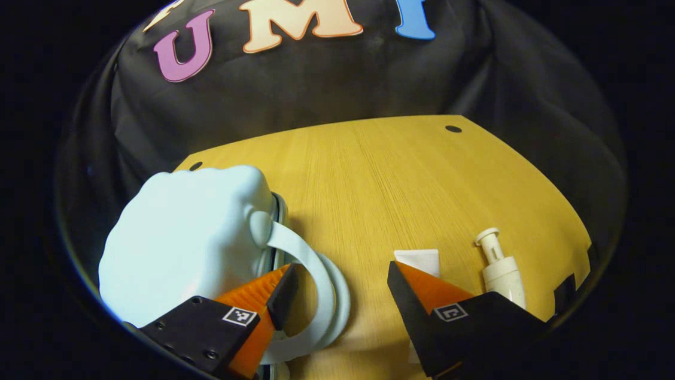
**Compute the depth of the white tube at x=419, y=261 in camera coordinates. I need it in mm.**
180

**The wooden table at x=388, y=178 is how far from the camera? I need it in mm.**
331

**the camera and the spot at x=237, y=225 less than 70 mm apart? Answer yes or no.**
no

